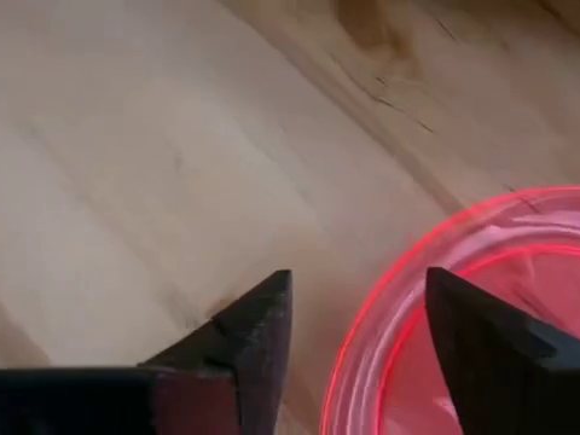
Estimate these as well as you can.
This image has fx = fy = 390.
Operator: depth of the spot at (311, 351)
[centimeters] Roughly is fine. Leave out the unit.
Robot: 12
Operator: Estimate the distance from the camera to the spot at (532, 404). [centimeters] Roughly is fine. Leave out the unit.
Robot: 6
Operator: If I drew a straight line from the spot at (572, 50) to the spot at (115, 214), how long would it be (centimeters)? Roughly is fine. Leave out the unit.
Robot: 17
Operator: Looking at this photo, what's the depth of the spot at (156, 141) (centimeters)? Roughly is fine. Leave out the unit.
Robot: 14
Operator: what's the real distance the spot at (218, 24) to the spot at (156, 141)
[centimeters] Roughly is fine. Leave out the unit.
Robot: 5
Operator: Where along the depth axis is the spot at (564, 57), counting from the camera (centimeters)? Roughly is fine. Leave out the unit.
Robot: 13
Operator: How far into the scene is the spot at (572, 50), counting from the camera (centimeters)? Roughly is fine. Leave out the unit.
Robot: 13
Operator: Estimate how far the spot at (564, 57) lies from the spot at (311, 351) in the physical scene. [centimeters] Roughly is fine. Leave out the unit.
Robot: 14
